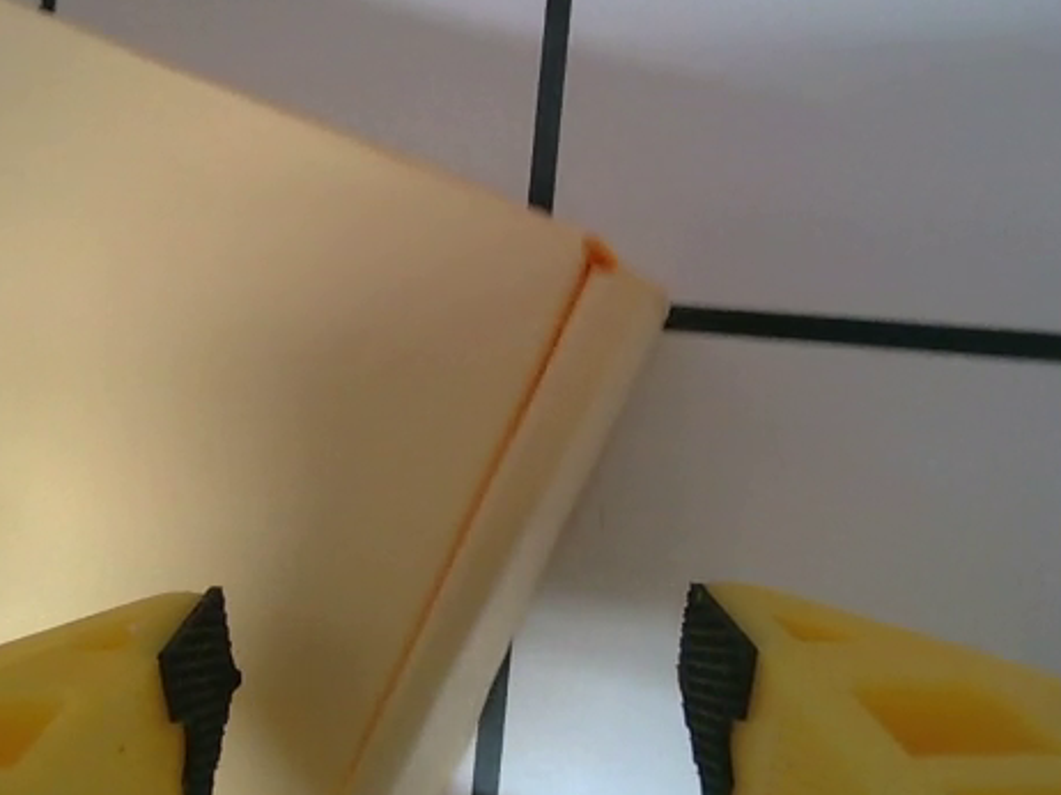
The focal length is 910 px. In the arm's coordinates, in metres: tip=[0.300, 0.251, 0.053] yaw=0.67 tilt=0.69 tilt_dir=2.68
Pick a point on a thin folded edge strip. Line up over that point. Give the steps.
Thin folded edge strip: at (554, 430)
Spot straight below the gripper: (473, 623)
Offset right in the image ≈ 0.010 m
Offset up in the image ≈ 0.020 m
Image right, in the arm's axes = (cos(yaw), sin(yaw)) = (cos(0.67), sin(0.67)) = (0.784, 0.621)
Image up, in the arm's axes = (-sin(yaw), cos(yaw)) = (-0.621, 0.784)
Move = offset right × image right + offset up × image up = 0.010 × (0.784, 0.621) + 0.020 × (-0.621, 0.784) = (-0.005, 0.022) m
Target = tip + move = (0.300, 0.251) + (-0.005, 0.022) = (0.295, 0.273) m
Distance to move = √((-0.005)² + 0.022²) = 0.023 m
Already lined up (within 0.02 m)? 0.023 ≥ 0.02, so no
